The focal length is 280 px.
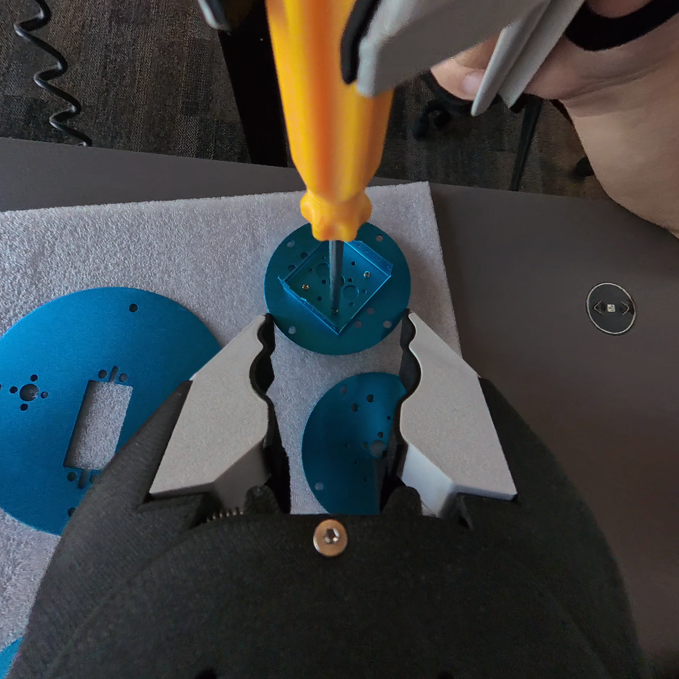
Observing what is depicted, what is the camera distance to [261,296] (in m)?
0.159

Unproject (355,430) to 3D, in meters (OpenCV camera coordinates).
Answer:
(0.009, 0.048, 0.151)

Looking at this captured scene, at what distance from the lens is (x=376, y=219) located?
173 mm

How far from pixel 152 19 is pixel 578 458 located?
5.201 ft

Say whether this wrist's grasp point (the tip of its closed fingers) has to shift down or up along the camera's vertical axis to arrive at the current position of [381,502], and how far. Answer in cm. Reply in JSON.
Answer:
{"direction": "down", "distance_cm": 9.8}

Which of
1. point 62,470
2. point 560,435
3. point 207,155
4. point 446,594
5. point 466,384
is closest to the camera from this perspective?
point 446,594

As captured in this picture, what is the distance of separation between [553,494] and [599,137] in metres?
0.198

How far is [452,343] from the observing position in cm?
16.7

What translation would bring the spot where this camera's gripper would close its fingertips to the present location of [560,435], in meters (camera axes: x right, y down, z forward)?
(0.131, 0.071, 0.016)

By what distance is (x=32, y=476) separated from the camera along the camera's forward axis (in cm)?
13.3

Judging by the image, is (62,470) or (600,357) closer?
(62,470)

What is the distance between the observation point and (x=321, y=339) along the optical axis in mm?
143

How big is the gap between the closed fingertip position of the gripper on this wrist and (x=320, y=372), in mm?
34

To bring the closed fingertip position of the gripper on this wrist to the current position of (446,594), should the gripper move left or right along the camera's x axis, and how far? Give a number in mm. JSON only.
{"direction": "right", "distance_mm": 17}

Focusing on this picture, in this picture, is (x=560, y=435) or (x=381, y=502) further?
(x=560, y=435)

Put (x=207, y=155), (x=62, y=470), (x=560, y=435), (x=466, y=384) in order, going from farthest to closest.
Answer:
1. (x=207, y=155)
2. (x=560, y=435)
3. (x=62, y=470)
4. (x=466, y=384)

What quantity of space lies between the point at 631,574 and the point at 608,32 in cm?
24.7

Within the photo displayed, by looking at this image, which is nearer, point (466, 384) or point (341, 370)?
point (466, 384)

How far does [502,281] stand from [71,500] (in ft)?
0.843

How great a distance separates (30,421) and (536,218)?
306 mm

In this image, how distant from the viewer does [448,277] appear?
0.573 ft

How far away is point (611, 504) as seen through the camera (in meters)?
0.166

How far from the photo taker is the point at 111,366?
0.144 m

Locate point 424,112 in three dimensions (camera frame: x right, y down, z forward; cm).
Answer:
(28.2, -75.1, 94.3)

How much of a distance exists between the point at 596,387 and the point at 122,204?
0.978 ft

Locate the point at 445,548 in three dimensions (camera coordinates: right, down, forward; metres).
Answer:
(0.018, 0.036, 0.049)

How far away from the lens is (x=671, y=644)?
0.158 m
